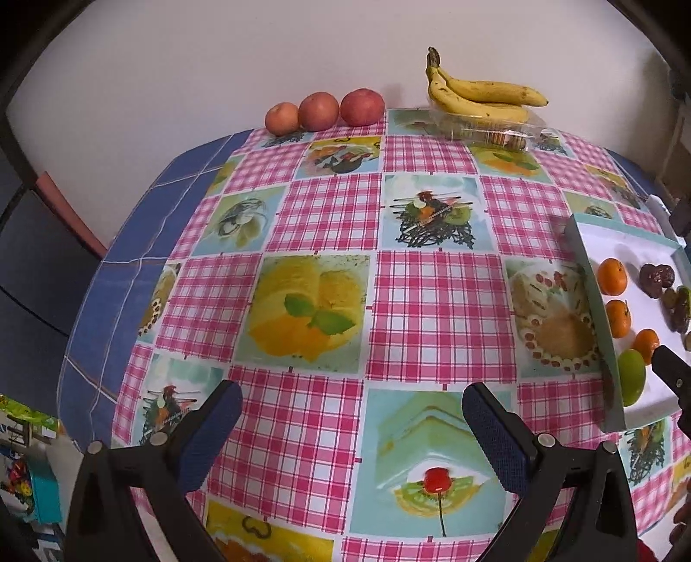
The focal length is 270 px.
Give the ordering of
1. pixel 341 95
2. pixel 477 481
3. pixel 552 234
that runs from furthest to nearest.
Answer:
pixel 341 95 → pixel 552 234 → pixel 477 481

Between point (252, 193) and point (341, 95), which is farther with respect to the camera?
point (341, 95)

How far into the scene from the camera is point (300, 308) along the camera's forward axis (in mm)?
232

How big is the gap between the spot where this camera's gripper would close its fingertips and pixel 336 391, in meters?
0.069

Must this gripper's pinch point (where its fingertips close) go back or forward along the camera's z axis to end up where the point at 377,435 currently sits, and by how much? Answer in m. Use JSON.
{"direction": "forward", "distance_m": 0.040}

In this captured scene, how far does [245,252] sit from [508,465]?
0.293 meters

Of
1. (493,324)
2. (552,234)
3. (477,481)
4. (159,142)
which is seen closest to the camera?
(477,481)

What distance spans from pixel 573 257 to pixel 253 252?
1.153 feet

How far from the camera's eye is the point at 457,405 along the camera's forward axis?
0.561 ft

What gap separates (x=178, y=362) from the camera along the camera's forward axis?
0.225 m

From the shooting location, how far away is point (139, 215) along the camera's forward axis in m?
0.410

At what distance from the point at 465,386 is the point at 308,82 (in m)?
0.560

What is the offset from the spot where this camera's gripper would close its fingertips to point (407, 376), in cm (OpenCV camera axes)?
(4.4, 1.9, 5.8)

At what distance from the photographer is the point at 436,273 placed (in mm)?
225

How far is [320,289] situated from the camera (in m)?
0.238

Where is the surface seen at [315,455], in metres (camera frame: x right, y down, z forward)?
(-0.024, 0.109, 0.169)

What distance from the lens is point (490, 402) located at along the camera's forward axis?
3.24 inches

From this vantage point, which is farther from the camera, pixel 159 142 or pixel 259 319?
pixel 159 142

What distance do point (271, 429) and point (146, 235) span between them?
0.409 metres

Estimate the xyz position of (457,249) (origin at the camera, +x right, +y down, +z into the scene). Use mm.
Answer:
(102, -51, 234)

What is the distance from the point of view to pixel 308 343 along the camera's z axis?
0.704ft

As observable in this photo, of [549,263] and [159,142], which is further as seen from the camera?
[159,142]

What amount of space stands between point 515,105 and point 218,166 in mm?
530

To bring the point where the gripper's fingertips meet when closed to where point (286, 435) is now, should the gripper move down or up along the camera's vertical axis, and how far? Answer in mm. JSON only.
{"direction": "down", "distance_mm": 64}

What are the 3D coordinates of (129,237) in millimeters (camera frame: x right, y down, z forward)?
(-431, -128, 375)

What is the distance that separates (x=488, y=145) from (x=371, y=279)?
0.297 meters

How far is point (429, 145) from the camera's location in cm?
32.1
